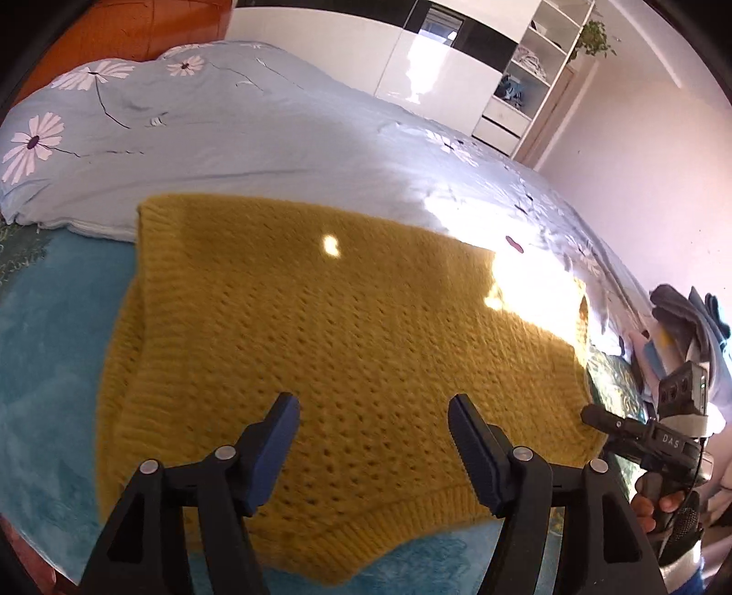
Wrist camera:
(1) How far from the camera would you say point (528, 338) is?
(A) 20.6 cm (B) 9.5 cm
Solution: (A)
(2) What depth would a depth sensor at the camera report for point (540, 123)?
(A) 224.5 cm (B) 126.5 cm
Solution: (A)
(3) In this picture, how far from the camera is point (437, 244)?
(A) 7.4 cm (B) 20.5 cm (C) 12.3 cm (D) 4.5 cm
Solution: (B)
(4) Measure how far point (502, 454) and point (528, 338) are from each other.
(A) 28.2 cm (B) 16.2 cm
Solution: (B)
